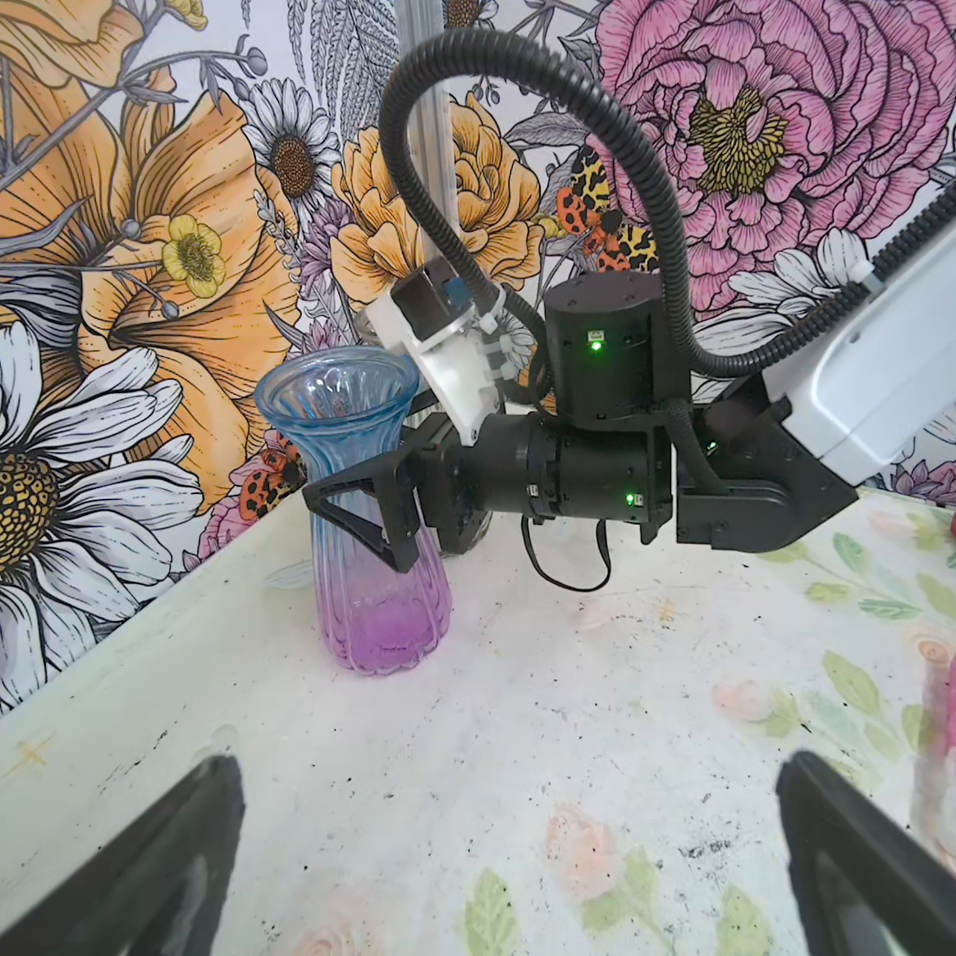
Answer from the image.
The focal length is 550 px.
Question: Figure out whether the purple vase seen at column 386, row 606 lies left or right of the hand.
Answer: left

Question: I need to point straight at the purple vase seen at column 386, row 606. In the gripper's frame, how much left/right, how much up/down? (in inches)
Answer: left: 3.4 in, down: 6.9 in

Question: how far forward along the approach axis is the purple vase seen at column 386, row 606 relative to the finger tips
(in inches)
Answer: 10.3 in

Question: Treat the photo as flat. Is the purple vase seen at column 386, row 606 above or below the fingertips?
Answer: above

